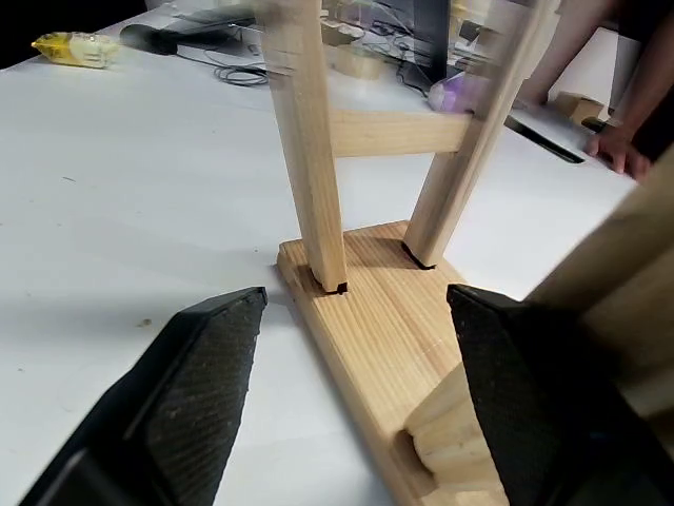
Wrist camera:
Q: The spot at column 559, row 155 is less than 1600 mm from camera, true?
A: Yes
Q: Give the depth of the spot at column 330, row 238 relative to the camera.
A: Roughly 202 mm
Q: Give the depth of the spot at column 292, row 484 relative to the camera.
A: Roughly 168 mm
Q: Tell me the distance from the camera to the spot at column 374, row 229.
A: Roughly 303 mm
